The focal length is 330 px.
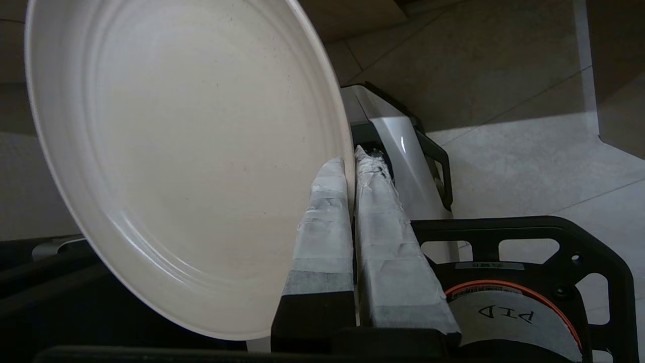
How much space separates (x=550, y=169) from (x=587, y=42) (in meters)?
0.35

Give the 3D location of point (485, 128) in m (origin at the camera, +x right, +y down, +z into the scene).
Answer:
(0.497, -0.165, 0.989)

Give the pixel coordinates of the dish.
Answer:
[191, 152]

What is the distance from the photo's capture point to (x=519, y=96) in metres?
0.93

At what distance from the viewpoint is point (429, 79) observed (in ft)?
3.29

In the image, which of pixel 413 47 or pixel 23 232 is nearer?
pixel 23 232

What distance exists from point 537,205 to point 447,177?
35.2 cm

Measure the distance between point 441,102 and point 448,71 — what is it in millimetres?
94

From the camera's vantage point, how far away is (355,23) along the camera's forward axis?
84.7cm

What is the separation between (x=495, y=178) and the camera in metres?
1.03

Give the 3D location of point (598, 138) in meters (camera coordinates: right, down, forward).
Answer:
(0.768, -0.122, 0.889)

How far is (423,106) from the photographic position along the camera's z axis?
1036mm

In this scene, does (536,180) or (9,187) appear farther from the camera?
(536,180)

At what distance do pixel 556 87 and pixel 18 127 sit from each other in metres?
1.40

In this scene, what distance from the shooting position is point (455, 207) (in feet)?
3.63

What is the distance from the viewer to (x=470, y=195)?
1.07 meters

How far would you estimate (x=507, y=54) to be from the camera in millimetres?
905
